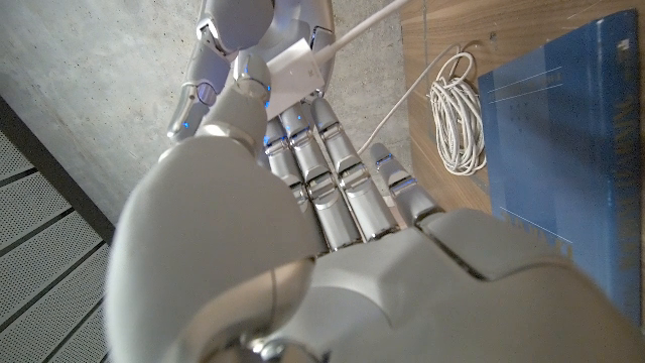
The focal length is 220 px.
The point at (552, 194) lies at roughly 22.4 centimetres from the camera.
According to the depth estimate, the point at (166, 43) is 75.7 centimetres from the camera.
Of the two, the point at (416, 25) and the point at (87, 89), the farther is the point at (87, 89).
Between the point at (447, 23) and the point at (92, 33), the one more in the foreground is the point at (447, 23).
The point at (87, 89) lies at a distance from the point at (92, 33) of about 19.4 centimetres.
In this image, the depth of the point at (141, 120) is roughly 88.6 centimetres.
